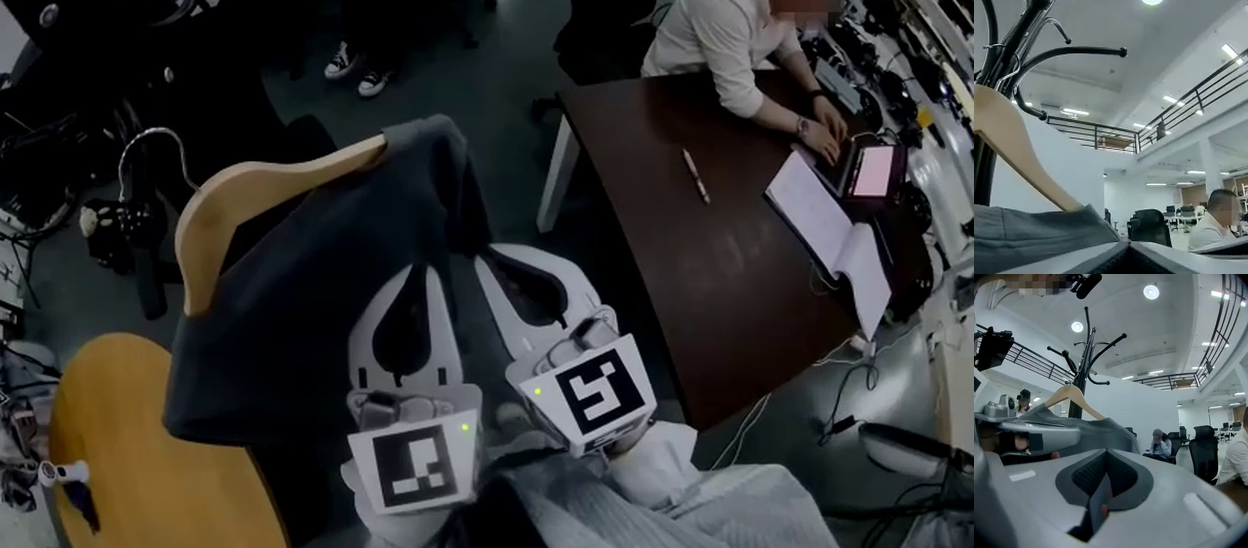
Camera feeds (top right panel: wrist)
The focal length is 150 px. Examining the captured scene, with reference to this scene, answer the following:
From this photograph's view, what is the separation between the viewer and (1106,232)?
0.578 feet

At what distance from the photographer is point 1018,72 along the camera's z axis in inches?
8.70

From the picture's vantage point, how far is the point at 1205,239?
0.726 meters

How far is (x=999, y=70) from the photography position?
0.644 feet

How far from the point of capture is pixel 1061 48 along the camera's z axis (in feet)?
0.891

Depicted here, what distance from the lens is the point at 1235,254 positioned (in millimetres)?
85

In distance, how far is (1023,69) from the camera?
0.746 ft

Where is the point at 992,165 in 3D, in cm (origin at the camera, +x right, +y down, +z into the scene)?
(-14.4, 2.9, 16.4)

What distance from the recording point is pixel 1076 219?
0.526 ft

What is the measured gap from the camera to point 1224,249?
9.2cm
